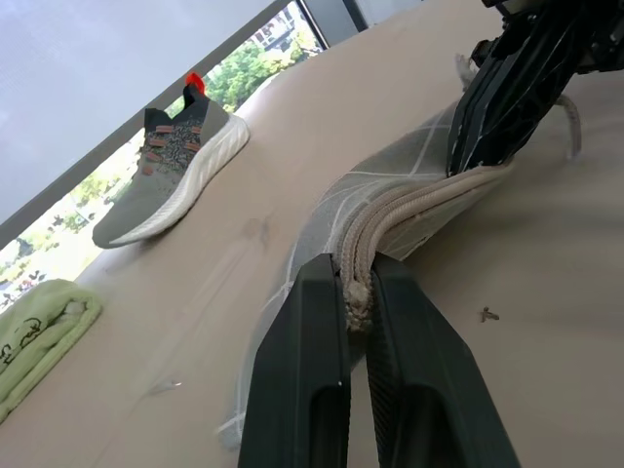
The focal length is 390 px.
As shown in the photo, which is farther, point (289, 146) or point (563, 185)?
point (289, 146)

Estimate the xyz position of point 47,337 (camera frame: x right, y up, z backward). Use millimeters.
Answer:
(-261, -99, -380)

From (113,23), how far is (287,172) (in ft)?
2.532

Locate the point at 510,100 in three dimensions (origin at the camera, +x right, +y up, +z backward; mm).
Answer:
(76, 53, -145)

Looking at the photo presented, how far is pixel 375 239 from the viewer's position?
92mm

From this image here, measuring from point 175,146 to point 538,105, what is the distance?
40.7cm

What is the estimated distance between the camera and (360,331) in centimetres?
8.0

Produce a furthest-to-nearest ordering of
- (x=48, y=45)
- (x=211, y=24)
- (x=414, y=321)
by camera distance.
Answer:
(x=211, y=24), (x=48, y=45), (x=414, y=321)

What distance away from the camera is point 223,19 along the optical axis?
3.639 ft

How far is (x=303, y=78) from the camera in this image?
620mm

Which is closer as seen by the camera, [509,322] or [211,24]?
[509,322]

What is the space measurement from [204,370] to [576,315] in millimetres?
202

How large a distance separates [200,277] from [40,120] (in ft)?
2.305

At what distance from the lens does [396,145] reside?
7.12 inches

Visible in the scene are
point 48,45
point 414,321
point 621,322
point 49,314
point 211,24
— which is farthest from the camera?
point 211,24

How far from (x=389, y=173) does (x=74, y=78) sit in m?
0.913

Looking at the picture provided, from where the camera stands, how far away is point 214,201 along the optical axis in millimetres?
445

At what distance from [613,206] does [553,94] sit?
5.8 centimetres

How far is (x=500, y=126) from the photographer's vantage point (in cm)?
14.6

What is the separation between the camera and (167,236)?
460 millimetres

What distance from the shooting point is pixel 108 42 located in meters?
0.860

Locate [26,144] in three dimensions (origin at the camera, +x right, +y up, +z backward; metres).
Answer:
(-0.571, 0.190, -0.770)

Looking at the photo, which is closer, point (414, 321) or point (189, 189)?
point (414, 321)
